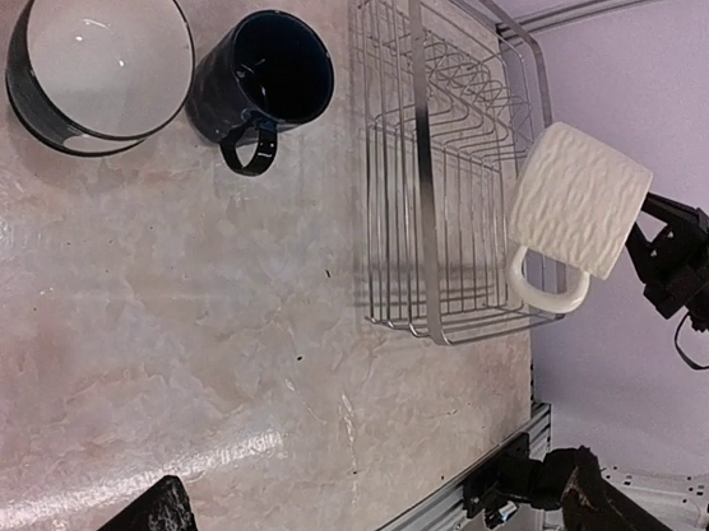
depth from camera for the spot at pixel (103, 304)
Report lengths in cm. The spot at pixel (103, 304) sits about 27.7 cm away.
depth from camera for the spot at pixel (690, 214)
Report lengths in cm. The spot at pixel (690, 214) sits about 26.9 cm away.
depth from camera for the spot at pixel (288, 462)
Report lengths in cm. The spot at pixel (288, 462) sits about 37.5 cm away.
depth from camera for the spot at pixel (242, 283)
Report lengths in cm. The spot at pixel (242, 283) sits about 35.7 cm away.
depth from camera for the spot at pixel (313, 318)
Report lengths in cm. The spot at pixel (313, 318) sits about 40.6 cm away.
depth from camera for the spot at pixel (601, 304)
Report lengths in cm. The spot at pixel (601, 304) sits about 71.2 cm away.
